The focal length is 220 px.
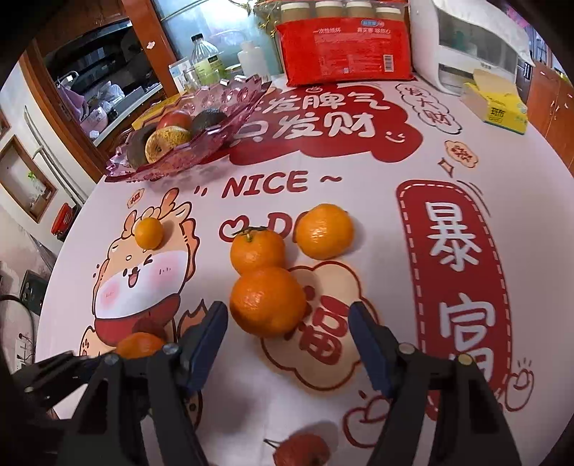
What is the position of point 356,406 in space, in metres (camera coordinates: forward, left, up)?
(0.105, -0.043, -0.099)

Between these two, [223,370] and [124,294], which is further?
[124,294]

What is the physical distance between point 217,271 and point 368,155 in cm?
19.4

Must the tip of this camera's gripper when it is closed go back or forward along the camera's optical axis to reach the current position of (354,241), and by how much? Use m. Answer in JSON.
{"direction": "forward", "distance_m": 0.036}

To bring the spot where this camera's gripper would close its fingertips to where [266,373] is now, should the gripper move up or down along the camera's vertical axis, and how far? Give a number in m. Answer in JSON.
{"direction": "down", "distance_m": 0.047}

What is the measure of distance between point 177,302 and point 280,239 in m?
0.105

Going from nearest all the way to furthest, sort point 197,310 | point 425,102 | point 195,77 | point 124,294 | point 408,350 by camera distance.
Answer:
point 408,350 < point 197,310 < point 124,294 < point 425,102 < point 195,77

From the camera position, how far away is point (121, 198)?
0.961ft

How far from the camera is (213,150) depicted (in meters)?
0.227

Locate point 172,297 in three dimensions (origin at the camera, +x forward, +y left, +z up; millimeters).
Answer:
(172, 102, -45)

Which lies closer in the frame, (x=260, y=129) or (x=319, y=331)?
(x=319, y=331)

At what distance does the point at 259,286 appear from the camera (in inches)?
4.72

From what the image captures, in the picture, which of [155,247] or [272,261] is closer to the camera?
[272,261]

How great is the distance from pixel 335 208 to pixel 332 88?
1.156ft

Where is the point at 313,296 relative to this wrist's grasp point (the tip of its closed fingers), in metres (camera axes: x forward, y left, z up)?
(0.020, -0.017, 0.002)

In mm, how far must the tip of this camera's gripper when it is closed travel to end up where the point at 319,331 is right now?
28

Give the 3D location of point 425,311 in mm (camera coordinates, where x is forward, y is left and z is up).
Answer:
(125, -95, -44)

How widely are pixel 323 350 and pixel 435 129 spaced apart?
0.309 metres

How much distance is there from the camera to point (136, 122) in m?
0.440

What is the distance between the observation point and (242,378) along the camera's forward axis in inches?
5.04

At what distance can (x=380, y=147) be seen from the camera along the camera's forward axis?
21.7 cm

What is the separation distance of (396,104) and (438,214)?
238mm

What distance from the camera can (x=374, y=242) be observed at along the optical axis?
16.0 centimetres

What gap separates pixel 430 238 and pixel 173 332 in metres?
0.225

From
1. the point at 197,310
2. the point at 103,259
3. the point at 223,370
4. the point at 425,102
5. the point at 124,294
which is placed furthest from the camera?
the point at 425,102

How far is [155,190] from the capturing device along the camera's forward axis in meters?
0.268

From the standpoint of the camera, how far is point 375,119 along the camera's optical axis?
0.251 m
